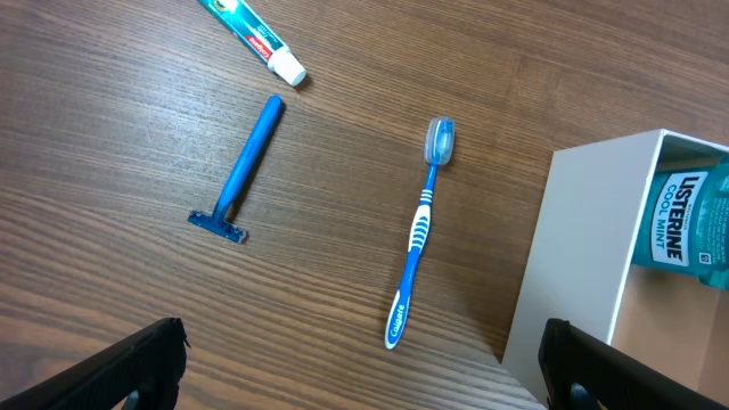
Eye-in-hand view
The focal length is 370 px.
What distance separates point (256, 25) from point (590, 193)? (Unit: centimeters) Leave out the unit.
26.1
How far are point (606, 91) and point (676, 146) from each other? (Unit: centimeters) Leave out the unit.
11.5
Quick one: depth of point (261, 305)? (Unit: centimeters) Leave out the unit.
28.7
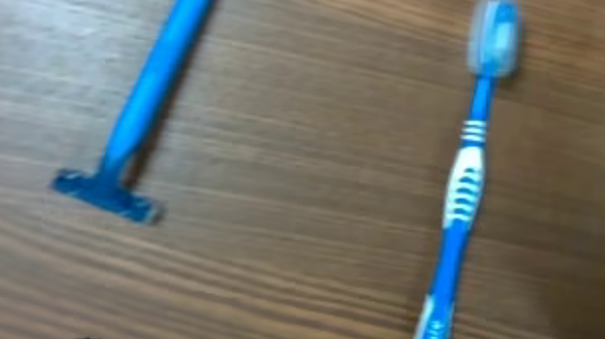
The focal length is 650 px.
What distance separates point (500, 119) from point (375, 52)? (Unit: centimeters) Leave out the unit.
6.6
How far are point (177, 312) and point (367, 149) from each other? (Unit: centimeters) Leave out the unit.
11.0
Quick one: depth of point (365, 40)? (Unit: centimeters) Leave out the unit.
29.2
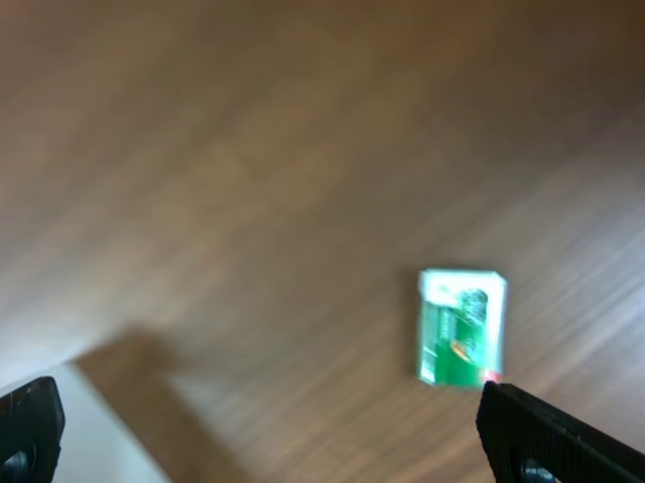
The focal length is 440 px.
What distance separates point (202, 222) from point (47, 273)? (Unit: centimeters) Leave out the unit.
16.1
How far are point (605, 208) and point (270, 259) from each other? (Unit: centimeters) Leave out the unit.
27.3
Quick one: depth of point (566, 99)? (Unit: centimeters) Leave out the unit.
37.1
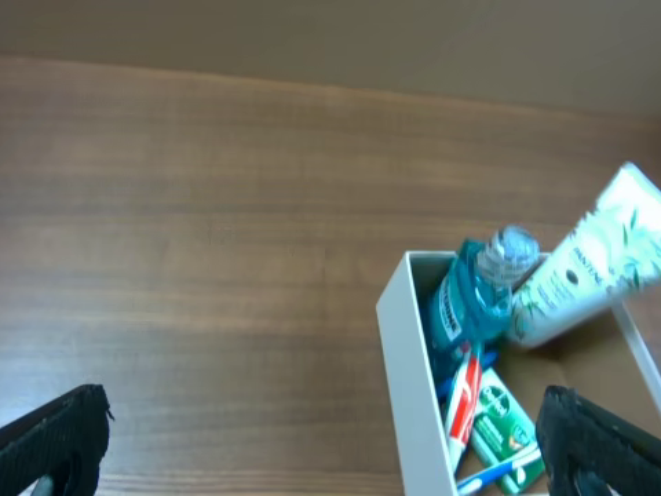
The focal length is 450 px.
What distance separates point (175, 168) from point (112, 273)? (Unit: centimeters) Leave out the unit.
14.7
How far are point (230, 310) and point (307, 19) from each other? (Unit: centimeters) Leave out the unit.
37.4
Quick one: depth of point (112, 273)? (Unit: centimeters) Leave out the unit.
42.8
